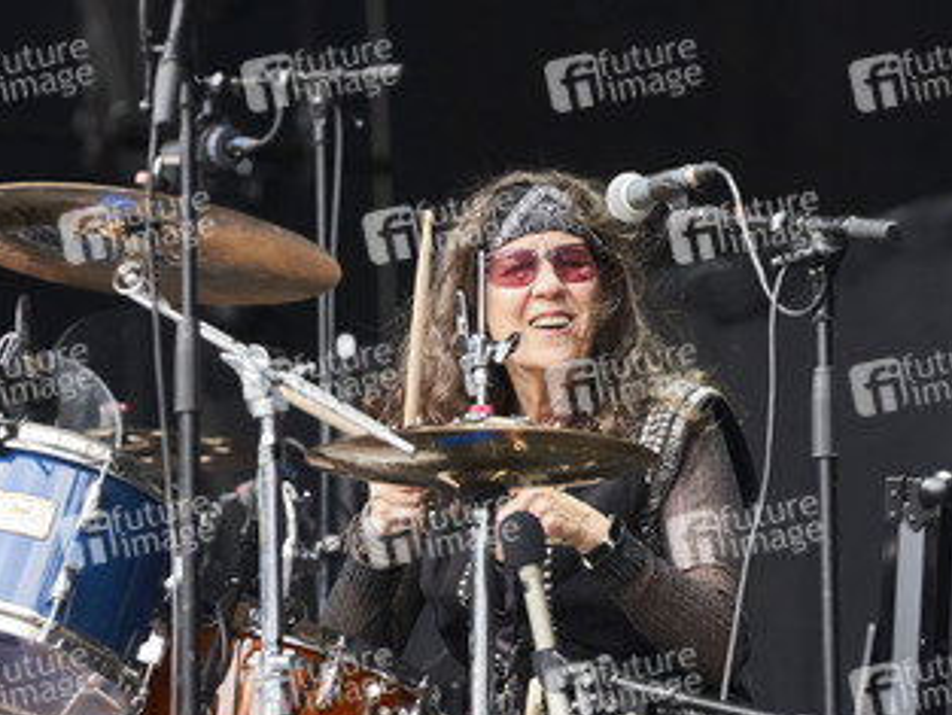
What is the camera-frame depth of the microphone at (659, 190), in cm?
809.8
